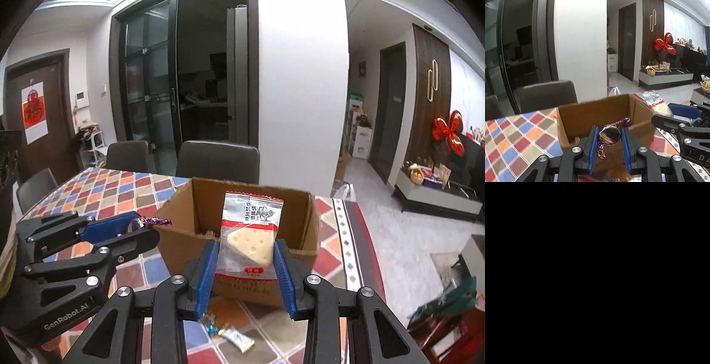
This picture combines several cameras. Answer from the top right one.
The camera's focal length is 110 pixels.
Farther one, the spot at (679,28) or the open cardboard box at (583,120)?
the spot at (679,28)
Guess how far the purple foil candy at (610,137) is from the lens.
around 0.4 feet
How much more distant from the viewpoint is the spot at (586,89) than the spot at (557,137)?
around 3.4 feet
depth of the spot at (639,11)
around 6.3 feet
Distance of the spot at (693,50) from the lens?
around 7.9 feet
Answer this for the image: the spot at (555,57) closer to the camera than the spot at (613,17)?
yes
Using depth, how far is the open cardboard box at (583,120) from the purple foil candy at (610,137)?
around 0.8 feet
